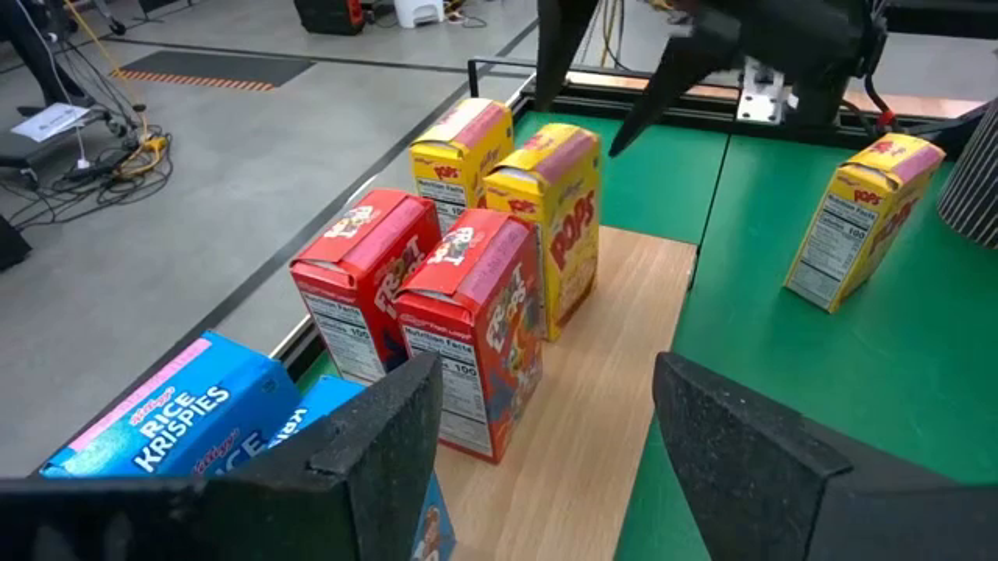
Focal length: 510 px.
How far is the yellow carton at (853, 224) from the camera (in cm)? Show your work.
True size: about 13.8 cm
Opposite edges: (808, 300), (907, 136)
Apparent size = sqrt((907 - 808)^2 + (300 - 136)^2) = 192 px
Depth = focal length * true size / apparent size = 510 * 13.8 / 192 = 36.7 cm
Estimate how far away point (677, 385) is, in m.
0.093
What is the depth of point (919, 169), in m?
0.345
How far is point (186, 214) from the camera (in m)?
2.235
